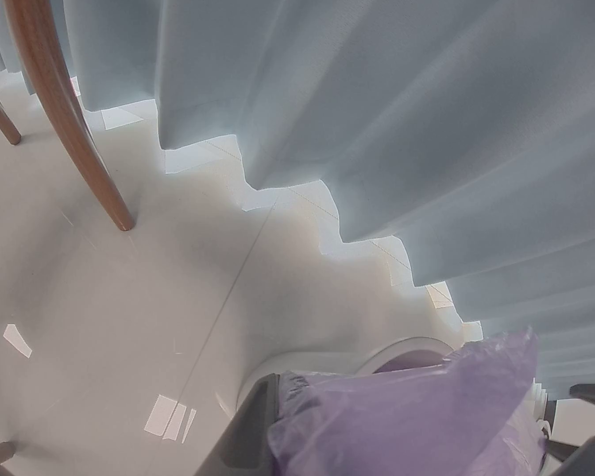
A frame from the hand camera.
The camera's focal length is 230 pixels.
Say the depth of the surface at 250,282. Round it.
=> 36 cm
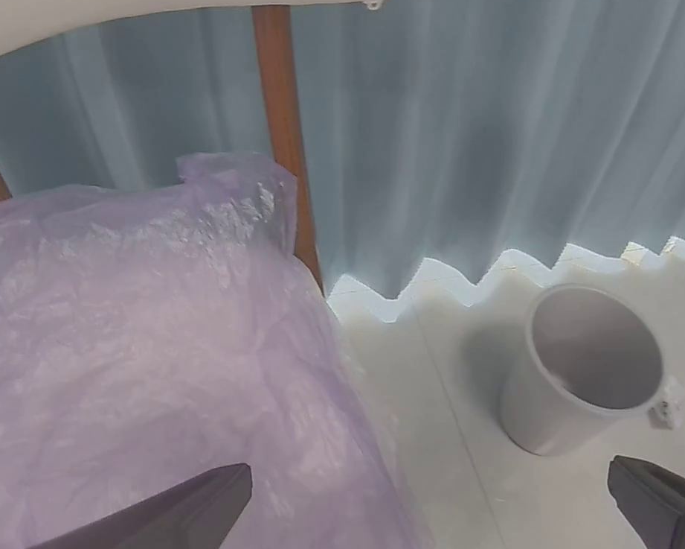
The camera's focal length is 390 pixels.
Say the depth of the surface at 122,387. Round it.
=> 20 cm
